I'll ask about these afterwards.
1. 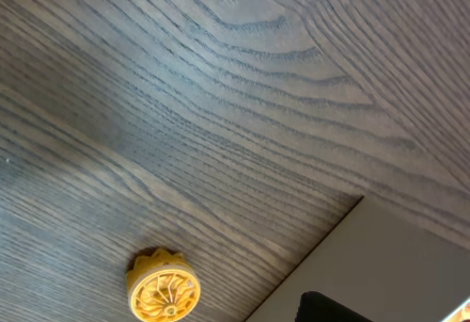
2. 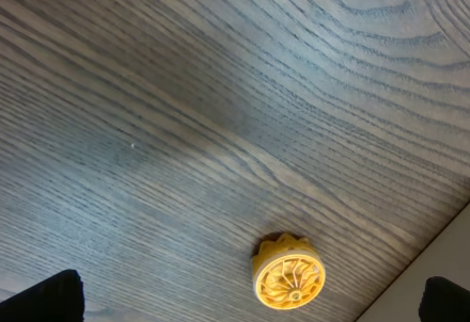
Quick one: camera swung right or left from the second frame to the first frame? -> right
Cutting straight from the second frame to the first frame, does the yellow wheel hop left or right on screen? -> left
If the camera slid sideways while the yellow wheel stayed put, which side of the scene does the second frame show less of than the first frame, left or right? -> right
